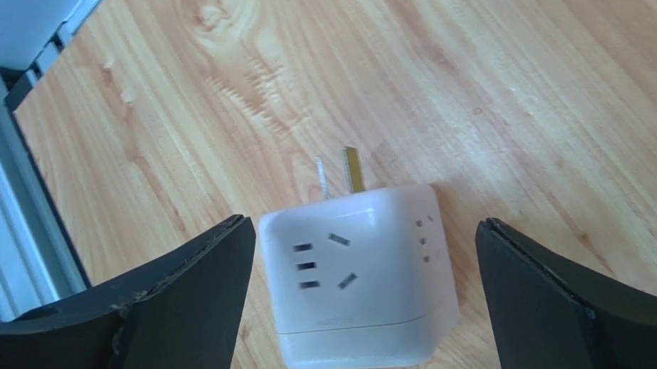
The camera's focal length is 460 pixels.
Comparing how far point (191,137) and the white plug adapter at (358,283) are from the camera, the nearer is the white plug adapter at (358,283).
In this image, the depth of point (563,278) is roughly 8.7 centimetres.
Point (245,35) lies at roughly 23.9 centimetres from the camera.
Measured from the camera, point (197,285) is 10.7 centimetres away.
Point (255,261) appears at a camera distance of 23.9 centimetres.
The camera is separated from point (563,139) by 16.9 centimetres.
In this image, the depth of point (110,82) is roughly 28.8 centimetres.
